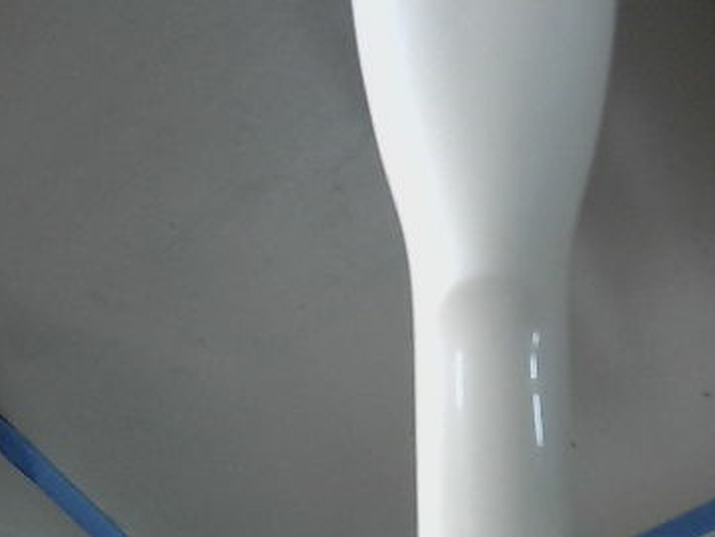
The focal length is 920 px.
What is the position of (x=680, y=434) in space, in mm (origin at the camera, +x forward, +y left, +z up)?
(235, -86, -44)

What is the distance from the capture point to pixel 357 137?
22.0 centimetres

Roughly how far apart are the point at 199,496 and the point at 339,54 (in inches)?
5.39

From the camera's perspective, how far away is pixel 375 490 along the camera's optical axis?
0.851ft

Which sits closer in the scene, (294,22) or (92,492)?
(294,22)

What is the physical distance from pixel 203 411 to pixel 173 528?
4.5 centimetres

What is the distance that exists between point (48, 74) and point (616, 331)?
0.499ft

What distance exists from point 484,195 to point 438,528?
4.8 cm

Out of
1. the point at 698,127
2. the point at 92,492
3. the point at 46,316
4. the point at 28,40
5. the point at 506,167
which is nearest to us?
the point at 506,167

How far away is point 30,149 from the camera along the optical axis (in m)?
0.237

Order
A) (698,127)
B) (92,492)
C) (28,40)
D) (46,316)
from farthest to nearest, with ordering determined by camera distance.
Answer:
1. (92,492)
2. (46,316)
3. (28,40)
4. (698,127)

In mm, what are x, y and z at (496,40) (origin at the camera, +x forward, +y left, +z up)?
(122, -18, 30)

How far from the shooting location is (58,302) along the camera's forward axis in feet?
0.833

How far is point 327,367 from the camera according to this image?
0.808 feet

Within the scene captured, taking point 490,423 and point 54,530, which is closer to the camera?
point 490,423

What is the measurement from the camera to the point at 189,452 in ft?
0.873

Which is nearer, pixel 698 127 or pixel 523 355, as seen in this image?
pixel 523 355

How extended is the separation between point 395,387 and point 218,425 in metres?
0.053

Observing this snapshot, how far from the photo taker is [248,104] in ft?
0.728

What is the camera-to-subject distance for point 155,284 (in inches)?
9.69

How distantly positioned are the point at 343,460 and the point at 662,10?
0.144m

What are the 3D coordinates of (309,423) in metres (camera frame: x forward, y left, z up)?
(0.254, 0.013, -0.043)

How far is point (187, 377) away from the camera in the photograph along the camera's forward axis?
0.840 ft
